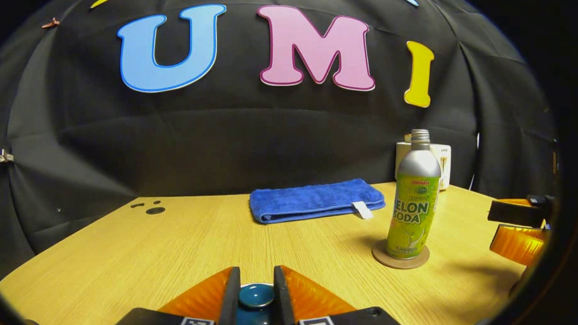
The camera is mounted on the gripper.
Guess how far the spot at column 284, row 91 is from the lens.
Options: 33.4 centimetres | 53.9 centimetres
53.9 centimetres
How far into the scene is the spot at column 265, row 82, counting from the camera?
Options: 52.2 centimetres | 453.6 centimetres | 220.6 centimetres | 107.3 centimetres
52.2 centimetres
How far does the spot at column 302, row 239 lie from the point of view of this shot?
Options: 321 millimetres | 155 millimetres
321 millimetres
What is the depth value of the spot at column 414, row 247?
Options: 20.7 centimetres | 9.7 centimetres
20.7 centimetres
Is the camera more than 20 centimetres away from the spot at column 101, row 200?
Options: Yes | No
Yes
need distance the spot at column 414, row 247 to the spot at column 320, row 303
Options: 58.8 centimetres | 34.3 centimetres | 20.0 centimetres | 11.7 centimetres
20.0 centimetres
